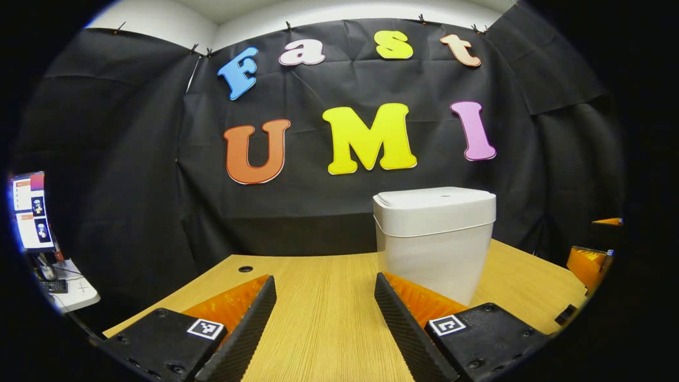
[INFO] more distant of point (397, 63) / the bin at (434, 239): Point (397, 63)
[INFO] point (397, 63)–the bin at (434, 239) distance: 86.6 cm
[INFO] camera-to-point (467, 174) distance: 69.9 cm
